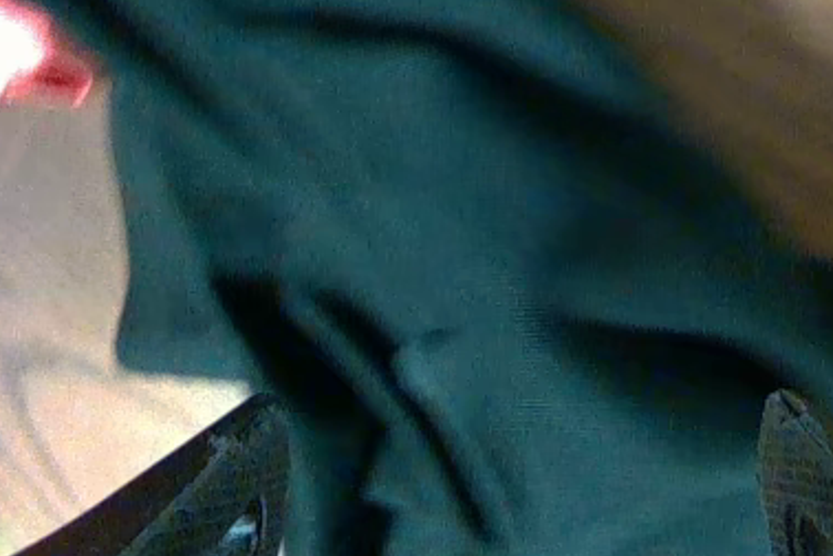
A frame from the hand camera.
distance from fingertips to the black T-shirt @ [446, 243]: 16.1 cm
